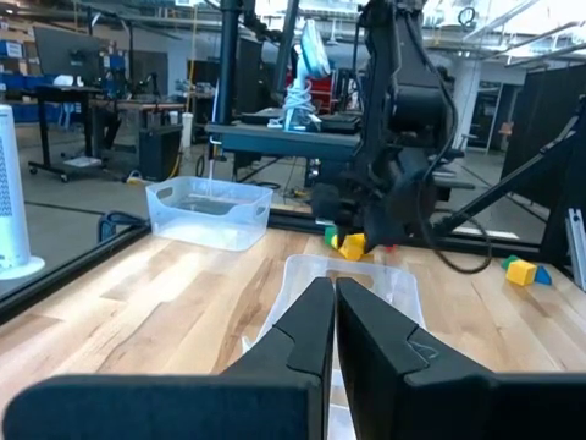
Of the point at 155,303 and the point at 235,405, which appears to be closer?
the point at 235,405

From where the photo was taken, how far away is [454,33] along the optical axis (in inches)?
165.19

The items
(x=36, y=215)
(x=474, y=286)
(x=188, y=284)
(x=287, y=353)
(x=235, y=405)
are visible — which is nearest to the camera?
(x=235, y=405)

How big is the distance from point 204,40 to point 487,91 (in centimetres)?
315.8

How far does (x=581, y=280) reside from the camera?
620mm

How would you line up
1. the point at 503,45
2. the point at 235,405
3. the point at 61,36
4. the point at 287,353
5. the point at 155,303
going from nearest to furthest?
the point at 235,405 → the point at 287,353 → the point at 155,303 → the point at 61,36 → the point at 503,45

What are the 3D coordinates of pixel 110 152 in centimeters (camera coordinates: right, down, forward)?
(-211.1, -78.3, 459.5)

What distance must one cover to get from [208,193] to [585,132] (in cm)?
65.5

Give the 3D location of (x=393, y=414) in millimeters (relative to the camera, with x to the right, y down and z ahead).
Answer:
(15, 30, 60)

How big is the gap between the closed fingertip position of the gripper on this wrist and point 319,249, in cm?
57.8

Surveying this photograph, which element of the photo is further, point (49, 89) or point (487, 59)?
point (487, 59)

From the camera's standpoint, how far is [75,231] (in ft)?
9.20

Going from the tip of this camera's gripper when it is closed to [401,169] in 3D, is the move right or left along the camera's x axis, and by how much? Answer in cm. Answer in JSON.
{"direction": "right", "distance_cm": 11.6}

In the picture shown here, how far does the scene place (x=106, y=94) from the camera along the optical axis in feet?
13.51

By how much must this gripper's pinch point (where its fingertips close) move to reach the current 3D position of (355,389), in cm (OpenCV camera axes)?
(0.1, 1.5, -2.8)

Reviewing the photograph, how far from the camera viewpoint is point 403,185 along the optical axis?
0.46m

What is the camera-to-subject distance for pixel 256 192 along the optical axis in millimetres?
732

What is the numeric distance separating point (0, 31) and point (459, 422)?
18.656 feet

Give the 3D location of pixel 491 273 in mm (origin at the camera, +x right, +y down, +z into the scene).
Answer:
(329, 88, 647)

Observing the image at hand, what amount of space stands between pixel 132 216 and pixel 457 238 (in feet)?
1.92

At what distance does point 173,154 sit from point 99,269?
3888 millimetres

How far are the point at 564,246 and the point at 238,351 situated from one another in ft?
2.02

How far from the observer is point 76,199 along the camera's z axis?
3.47 m

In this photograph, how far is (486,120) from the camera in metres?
4.31

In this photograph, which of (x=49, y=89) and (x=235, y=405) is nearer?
(x=235, y=405)

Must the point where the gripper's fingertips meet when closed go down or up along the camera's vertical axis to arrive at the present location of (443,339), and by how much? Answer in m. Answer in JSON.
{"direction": "down", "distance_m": 0.116}

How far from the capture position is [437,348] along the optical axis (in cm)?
6.6
